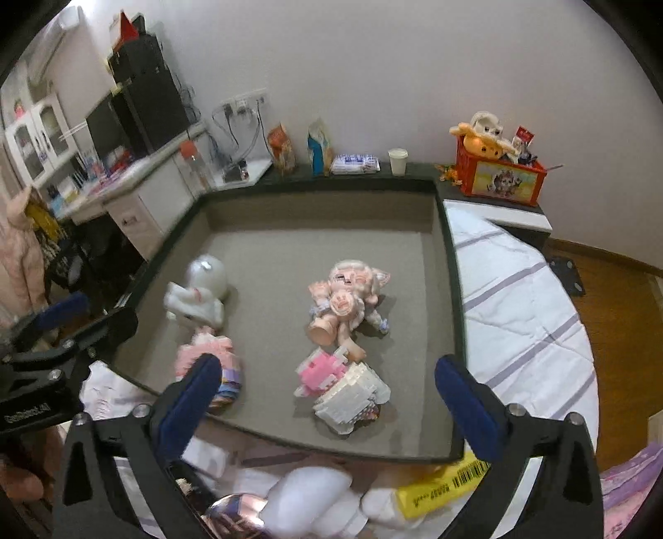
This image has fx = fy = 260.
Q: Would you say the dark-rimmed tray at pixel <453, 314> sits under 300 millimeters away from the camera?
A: Yes
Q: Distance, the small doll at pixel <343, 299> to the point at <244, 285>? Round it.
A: 14 centimeters
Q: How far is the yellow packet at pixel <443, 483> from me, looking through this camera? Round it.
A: 10 centimeters
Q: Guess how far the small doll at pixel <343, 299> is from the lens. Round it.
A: 15 centimeters
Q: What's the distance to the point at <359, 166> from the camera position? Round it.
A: 93 centimeters
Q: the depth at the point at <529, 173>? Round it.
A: 61 centimeters
